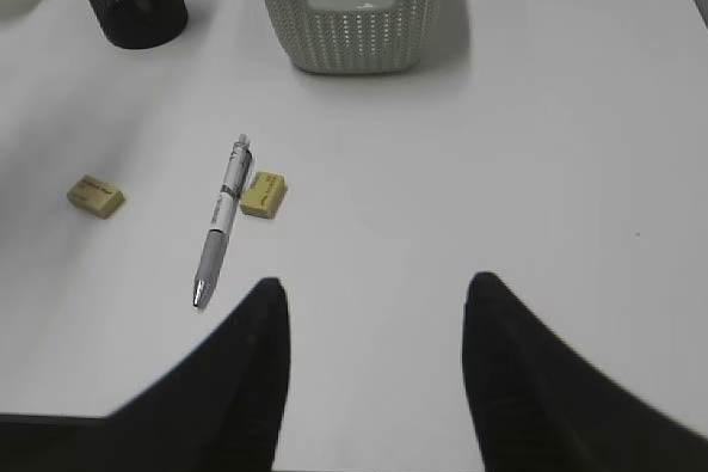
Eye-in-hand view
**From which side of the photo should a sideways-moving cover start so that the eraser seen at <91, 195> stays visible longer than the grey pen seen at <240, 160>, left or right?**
Right

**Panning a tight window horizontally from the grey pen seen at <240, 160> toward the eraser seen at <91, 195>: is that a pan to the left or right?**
Left

